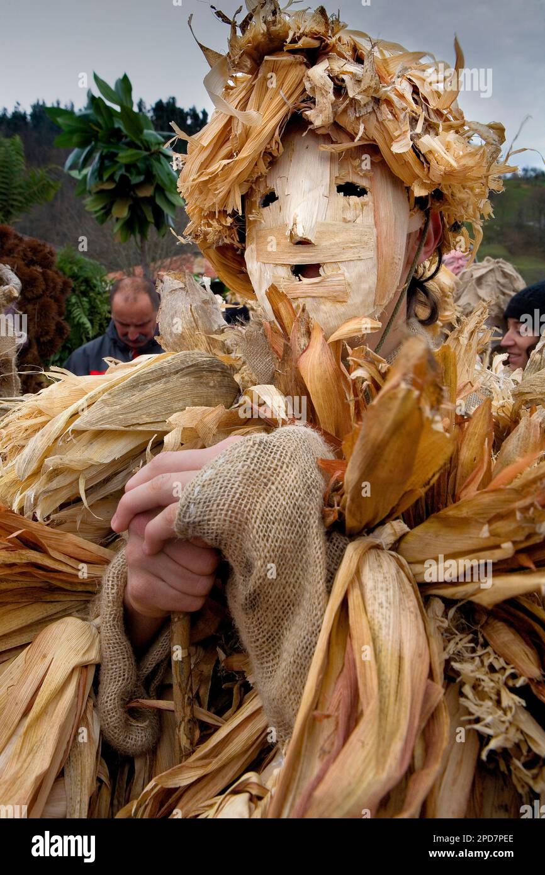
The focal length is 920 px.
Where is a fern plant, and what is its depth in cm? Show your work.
Location: (83, 301)
Edges: (61, 364), (84, 255)
Size in pixels = sqrt((84 - 61)^2 + (364 - 255)^2) = 111 px
True size: about 43.6 cm
Distance = focal length * true size / size in pixels = 920 * 43.6 / 111 = 361.4 cm
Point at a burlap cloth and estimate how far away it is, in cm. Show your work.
Location: (257, 585)
Edges: (134, 753), (320, 439)
Size in pixels = sqrt((320 - 134)^2 + (753 - 439)^2) = 365 px
True size: about 22.9 cm
Distance = focal length * true size / size in pixels = 920 * 22.9 / 365 = 57.7 cm
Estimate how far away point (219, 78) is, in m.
0.734
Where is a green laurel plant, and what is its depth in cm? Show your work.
Location: (120, 163)
Edges: (89, 91), (148, 275)
Size in pixels = sqrt((148 - 89)^2 + (275 - 91)^2) = 193 px
True size: about 63.0 cm
Distance = focal length * true size / size in pixels = 920 * 63.0 / 193 = 300.3 cm
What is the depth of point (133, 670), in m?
0.670
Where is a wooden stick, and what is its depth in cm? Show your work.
Location: (183, 683)
Edges: (177, 614), (186, 757)
Size in pixels = sqrt((186 - 177)^2 + (757 - 614)^2) = 143 px
True size: about 10.3 cm
Distance = focal length * true size / size in pixels = 920 * 10.3 / 143 = 66.3 cm
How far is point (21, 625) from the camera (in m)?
0.692
